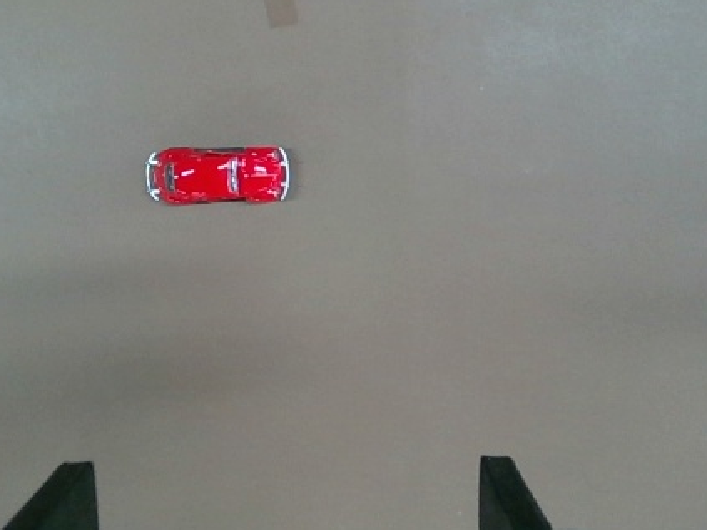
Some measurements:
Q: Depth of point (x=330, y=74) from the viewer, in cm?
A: About 51.9 cm from the camera.
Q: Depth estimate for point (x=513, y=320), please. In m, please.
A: I'd say 0.574 m.
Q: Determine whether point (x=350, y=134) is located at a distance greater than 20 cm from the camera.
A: Yes.
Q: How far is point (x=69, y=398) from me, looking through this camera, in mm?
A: About 576 mm.
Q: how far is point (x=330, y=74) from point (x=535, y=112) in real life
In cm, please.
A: Close to 17.2 cm.
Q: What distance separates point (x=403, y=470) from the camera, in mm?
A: Somewhere near 604 mm.
